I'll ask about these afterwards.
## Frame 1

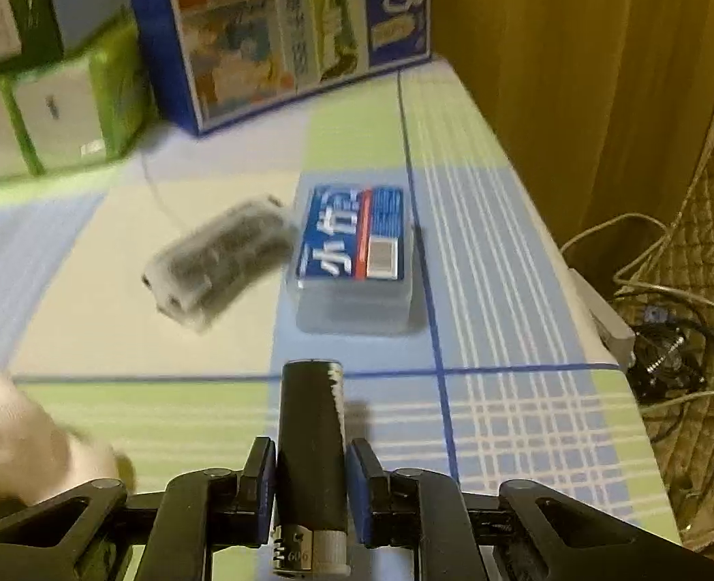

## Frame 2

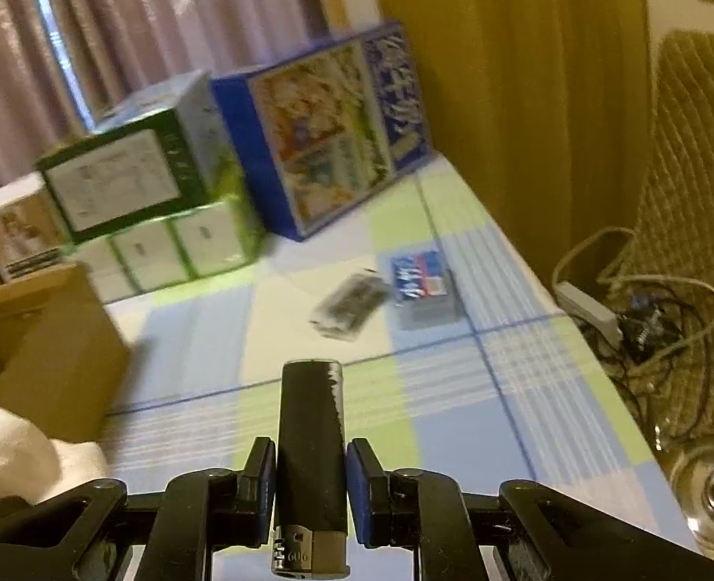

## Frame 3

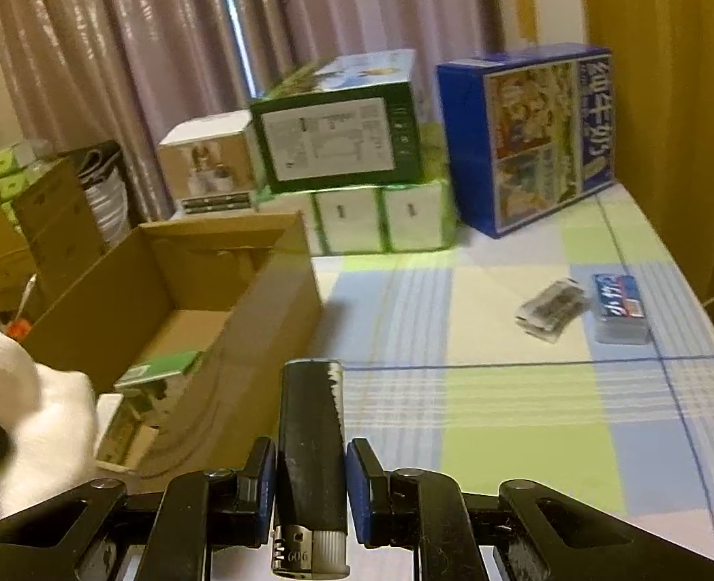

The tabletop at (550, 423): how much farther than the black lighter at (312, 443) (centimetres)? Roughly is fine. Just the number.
27

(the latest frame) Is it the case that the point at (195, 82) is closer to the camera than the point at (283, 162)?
Nope.

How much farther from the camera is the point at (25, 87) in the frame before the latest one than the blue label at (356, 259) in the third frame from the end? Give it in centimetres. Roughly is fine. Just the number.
109

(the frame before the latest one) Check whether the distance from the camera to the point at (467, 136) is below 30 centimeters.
Nope.

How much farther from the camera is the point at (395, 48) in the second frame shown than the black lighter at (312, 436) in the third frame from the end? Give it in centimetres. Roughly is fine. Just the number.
53

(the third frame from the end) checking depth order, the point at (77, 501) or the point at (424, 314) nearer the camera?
point at (77, 501)

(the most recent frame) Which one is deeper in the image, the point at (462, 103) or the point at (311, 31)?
point at (311, 31)

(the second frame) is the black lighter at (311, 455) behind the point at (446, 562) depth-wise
Yep.

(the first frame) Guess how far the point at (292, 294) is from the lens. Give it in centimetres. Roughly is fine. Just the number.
23

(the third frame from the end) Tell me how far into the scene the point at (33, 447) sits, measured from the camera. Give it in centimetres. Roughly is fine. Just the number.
15

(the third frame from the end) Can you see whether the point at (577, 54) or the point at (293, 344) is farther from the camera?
point at (577, 54)

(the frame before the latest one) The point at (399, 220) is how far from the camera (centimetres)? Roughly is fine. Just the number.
65

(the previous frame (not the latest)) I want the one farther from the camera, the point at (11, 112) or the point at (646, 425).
point at (11, 112)

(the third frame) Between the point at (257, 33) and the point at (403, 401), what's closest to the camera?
point at (403, 401)

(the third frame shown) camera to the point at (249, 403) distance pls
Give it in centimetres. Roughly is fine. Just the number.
41

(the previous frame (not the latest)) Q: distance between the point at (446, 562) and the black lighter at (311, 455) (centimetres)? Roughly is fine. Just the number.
8

